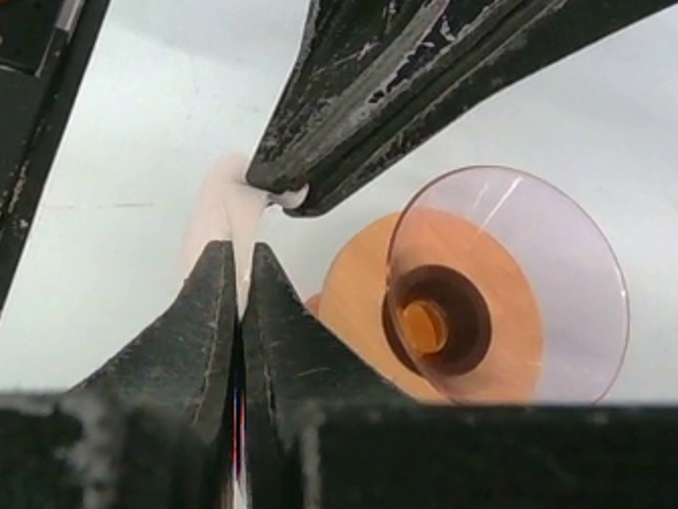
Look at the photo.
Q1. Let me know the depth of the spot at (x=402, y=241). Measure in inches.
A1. 16.2 inches

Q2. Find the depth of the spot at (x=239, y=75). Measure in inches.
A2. 22.6 inches

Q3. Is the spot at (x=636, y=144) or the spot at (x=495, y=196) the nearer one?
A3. the spot at (x=495, y=196)

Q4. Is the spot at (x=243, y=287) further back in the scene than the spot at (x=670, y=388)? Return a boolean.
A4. false

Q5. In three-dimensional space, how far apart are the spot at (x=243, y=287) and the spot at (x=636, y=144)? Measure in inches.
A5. 24.4 inches

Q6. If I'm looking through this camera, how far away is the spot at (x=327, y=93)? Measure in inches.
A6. 5.7 inches

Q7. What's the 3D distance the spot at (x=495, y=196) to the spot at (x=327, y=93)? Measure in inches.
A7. 9.9 inches

